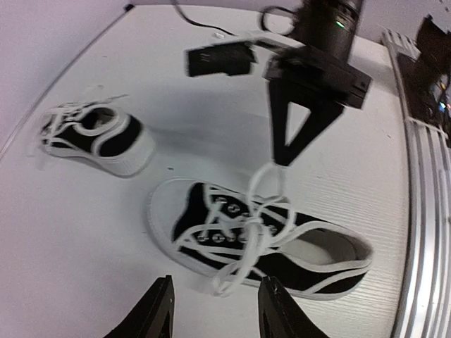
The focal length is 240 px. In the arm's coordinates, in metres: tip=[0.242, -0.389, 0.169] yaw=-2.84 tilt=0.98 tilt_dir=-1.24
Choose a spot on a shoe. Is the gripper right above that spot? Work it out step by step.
Shoe: at (235, 239)
Spot straight below the gripper: (227, 290)
Error right in the image ≈ 0.009 m
Error up in the image ≈ 0.053 m
Image right, in the arm's axes = (cos(yaw), sin(yaw)) = (cos(-2.84), sin(-2.84)) = (-0.955, -0.297)
Image up, in the arm's axes = (-sin(yaw), cos(yaw)) = (0.297, -0.955)
Move = error right × image right + error up × image up = 0.009 × (-0.955, -0.297) + 0.053 × (0.297, -0.955) = (0.007, -0.053) m
Target = tip + move = (0.242, -0.389) + (0.007, -0.053) = (0.249, -0.442) m
Distance to move = √(0.007² + (-0.053)²) = 0.053 m
Lined up (within 0.02 m)? 0.053 ≥ 0.02, so no
